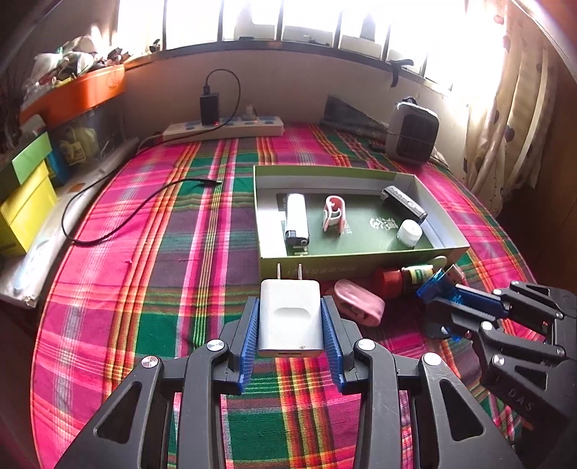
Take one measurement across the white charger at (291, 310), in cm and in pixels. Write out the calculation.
Real size ≈ 3.1 cm
Edges: (259, 310), (320, 310)
Size in pixels = 320 - 259 = 61 px
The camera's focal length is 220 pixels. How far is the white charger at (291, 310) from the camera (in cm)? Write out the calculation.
Depth = focal length × real size / size in pixels = 220 × 3.1 / 61 = 11.2 cm
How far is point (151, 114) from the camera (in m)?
0.406
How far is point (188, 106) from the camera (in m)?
0.423
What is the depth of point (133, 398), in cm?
4.8
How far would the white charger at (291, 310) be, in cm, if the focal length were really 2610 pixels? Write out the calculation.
Depth = focal length × real size / size in pixels = 2610 × 3.1 / 61 = 132.6 cm
